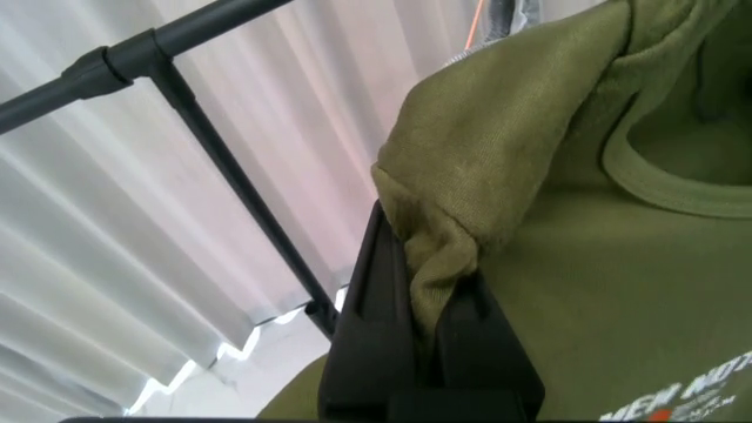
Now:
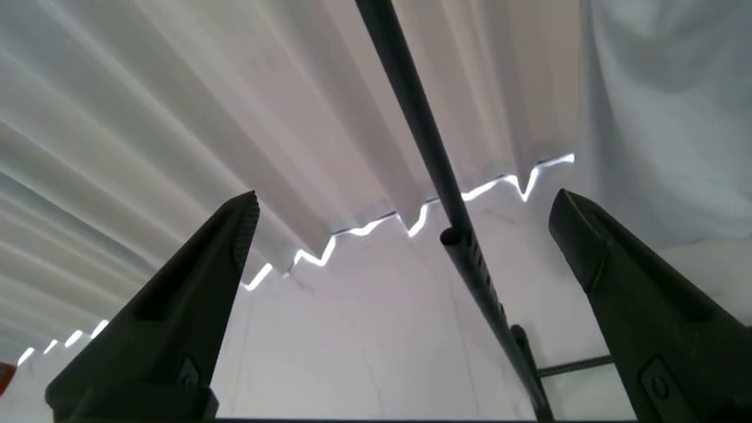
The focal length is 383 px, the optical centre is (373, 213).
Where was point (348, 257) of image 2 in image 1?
[271, 348]
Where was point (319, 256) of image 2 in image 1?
[241, 349]
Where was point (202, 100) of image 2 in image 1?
[126, 208]
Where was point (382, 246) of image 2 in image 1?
[302, 333]
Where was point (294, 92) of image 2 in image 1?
[212, 198]
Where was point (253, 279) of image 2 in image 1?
[172, 379]
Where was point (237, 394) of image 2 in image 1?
out of view
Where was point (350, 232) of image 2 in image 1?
[273, 321]
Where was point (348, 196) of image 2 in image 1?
[268, 287]
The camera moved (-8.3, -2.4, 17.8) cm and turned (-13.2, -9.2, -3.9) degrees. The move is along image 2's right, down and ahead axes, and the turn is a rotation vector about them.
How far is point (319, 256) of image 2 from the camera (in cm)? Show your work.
Same point in image 1: (241, 349)
Lens distortion: small
Without the rotation = (241, 349) rotated by (13.2, 9.2, 3.9) degrees = (306, 246)
Disparity in x = 306 - 319 = -13 px
Pixels from centre = 306 - 373 = -67 px
Depth = (focal length · move right - pixels from centre · move ahead) / disparity = (383 · (-8.3) - (-67) · 17.8) / (-13) = (-3178.9 - (-1192.6)) / (-13) = -1986.3 / (-13) = 152.8 cm
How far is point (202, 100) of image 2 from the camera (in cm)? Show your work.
Same point in image 1: (126, 208)
Lens distortion: small
Without the rotation = (126, 208) rotated by (13.2, 9.2, 3.9) degrees = (203, 108)
Disparity in y = 108 - 100 = 8 px, too small to triangulate
Depth by eye ≈ 105.3 cm
